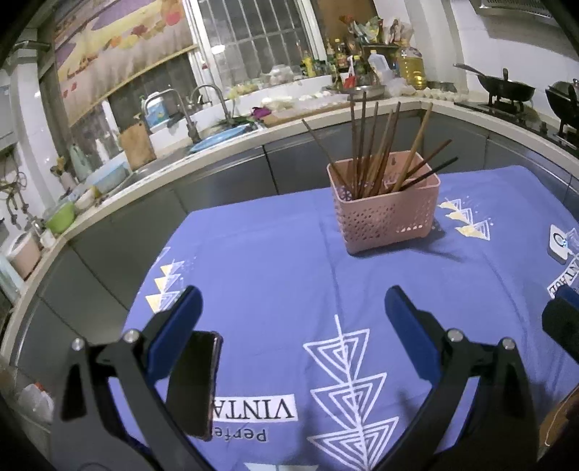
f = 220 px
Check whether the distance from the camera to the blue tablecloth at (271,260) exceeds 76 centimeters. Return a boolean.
false
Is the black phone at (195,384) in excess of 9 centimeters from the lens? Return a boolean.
true
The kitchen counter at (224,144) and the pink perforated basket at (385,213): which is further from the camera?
The kitchen counter.
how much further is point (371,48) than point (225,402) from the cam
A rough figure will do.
By about 69 centimeters.
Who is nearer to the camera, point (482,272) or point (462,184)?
Point (482,272) is closer to the camera.
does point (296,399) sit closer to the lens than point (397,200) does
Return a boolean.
true
